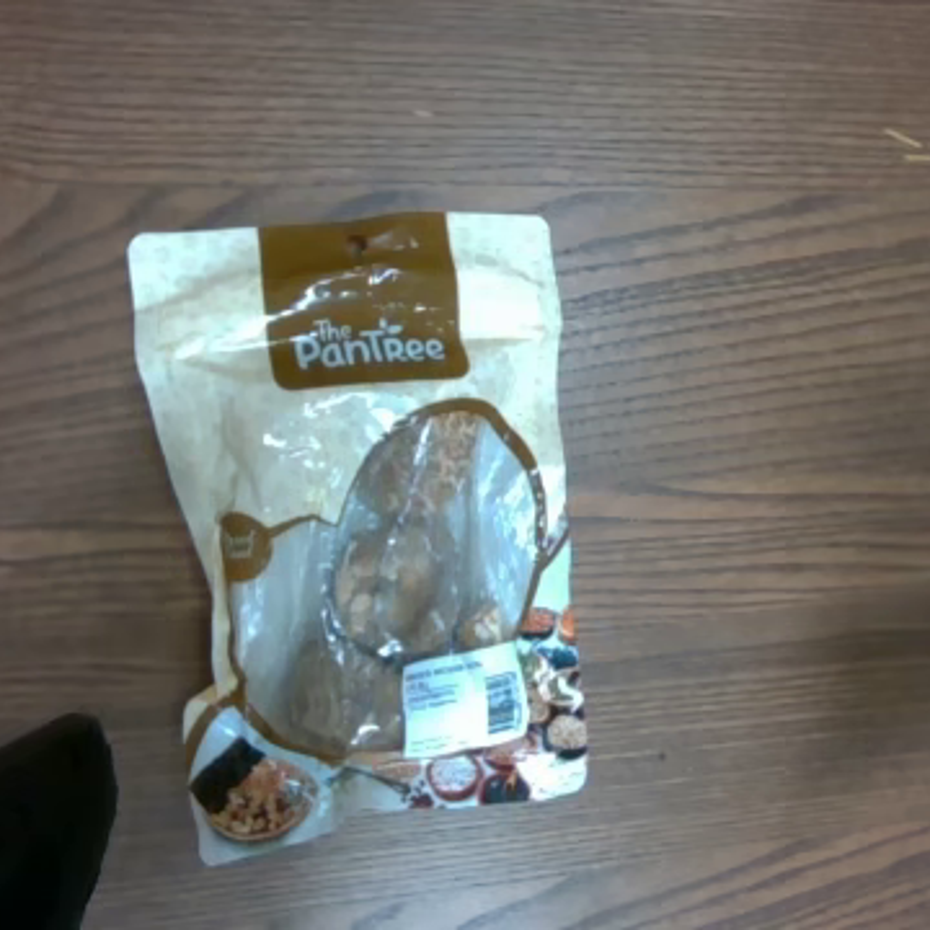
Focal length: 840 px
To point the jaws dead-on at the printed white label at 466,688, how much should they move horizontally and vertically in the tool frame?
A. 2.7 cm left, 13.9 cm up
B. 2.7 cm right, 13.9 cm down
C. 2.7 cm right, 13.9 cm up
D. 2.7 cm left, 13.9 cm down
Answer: D
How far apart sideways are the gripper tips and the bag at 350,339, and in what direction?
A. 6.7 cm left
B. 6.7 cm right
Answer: A
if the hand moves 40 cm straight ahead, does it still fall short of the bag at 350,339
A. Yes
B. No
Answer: B
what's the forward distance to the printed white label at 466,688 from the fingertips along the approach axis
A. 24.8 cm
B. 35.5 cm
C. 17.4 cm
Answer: C
